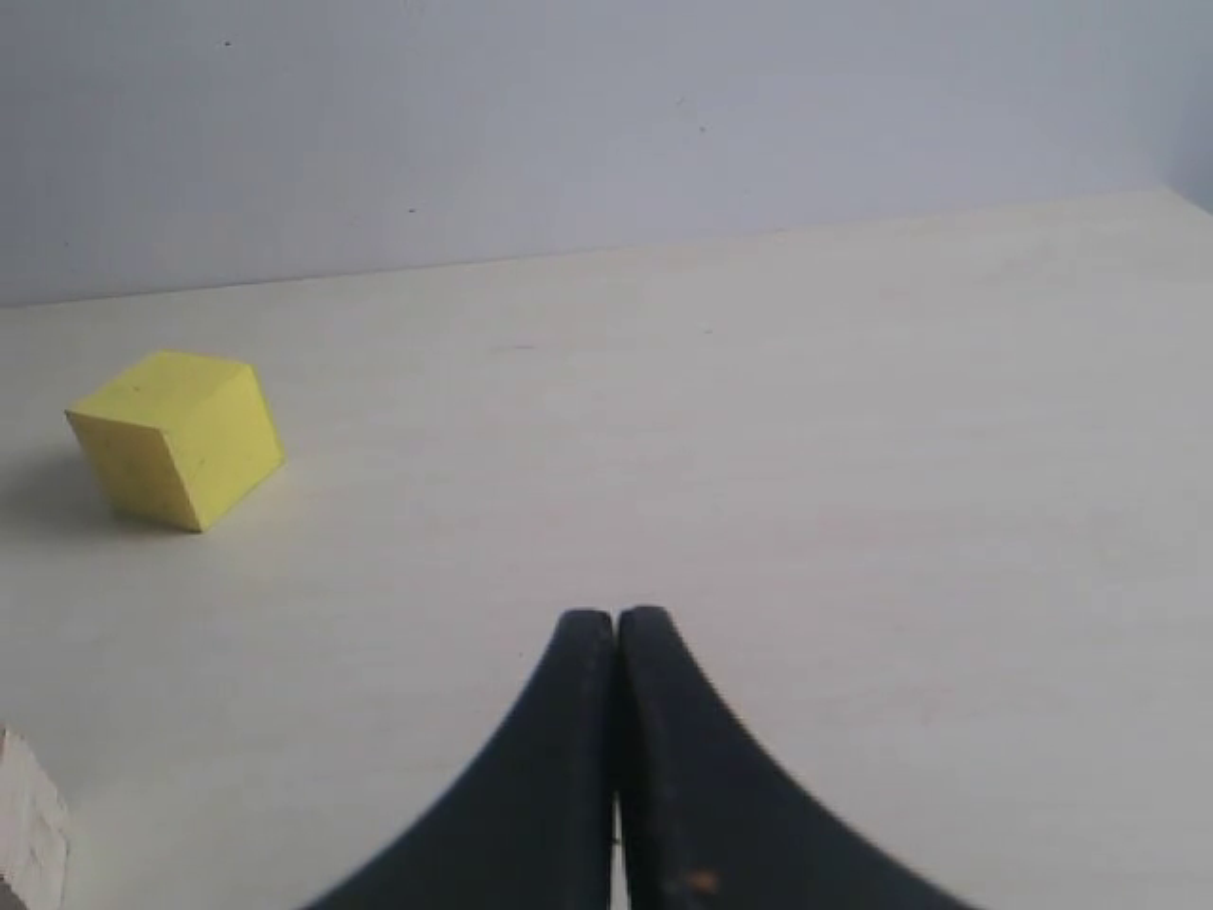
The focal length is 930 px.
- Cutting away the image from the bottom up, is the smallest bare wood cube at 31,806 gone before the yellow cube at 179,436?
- yes
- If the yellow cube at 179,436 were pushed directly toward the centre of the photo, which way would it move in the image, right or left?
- right
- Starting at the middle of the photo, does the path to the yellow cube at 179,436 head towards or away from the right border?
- away from
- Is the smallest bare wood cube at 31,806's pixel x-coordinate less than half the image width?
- yes
